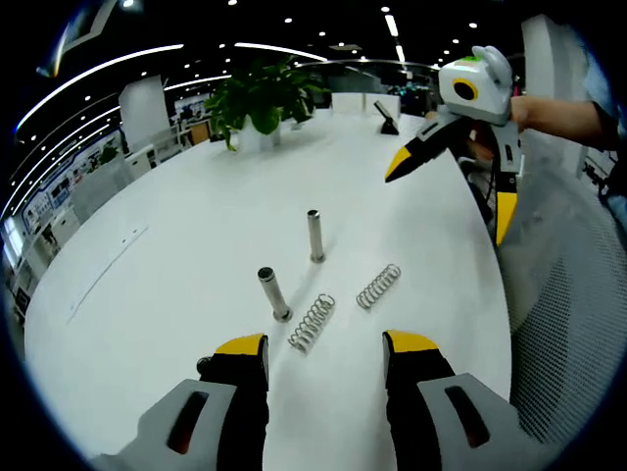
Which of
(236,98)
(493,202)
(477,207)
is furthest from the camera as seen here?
(493,202)

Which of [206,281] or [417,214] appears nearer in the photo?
[206,281]

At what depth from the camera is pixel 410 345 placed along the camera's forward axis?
8.4 cm

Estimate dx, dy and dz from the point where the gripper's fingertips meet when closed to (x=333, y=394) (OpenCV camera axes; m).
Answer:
(0.005, 0.056, 0.006)

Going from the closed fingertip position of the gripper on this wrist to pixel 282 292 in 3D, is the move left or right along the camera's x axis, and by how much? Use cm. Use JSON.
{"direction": "left", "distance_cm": 4.2}

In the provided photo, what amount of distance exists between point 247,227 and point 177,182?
39.6 cm

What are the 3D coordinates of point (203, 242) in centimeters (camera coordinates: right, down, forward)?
(-17.0, 0.6, 26.4)

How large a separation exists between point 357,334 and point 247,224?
215 millimetres

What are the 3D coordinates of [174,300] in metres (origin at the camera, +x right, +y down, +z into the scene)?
(-0.169, 0.071, 0.187)

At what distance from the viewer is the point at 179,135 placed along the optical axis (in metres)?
2.165

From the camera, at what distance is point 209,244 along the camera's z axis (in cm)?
26.0

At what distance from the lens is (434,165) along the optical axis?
447 millimetres

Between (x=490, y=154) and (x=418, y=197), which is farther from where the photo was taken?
(x=418, y=197)

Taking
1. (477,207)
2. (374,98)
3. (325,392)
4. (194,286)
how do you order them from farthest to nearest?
(374,98) → (477,207) → (194,286) → (325,392)

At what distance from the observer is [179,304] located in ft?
0.605

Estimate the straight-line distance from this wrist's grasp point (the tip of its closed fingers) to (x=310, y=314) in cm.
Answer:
6.5

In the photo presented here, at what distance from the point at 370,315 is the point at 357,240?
101 mm

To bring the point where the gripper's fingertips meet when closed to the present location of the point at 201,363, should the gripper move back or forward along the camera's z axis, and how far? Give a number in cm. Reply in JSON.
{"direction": "back", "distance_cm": 3.0}

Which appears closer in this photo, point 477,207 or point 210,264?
point 210,264

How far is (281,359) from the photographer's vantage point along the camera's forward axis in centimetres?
14.5

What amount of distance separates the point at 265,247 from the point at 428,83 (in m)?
5.620

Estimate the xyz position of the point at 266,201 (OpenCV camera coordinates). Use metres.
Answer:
(-0.092, -0.062, 0.338)

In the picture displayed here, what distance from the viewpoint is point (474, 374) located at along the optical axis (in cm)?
11.1

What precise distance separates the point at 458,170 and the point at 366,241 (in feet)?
1.292

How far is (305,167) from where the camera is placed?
44.4 centimetres

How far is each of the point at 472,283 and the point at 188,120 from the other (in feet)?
20.467

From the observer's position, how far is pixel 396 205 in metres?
0.307
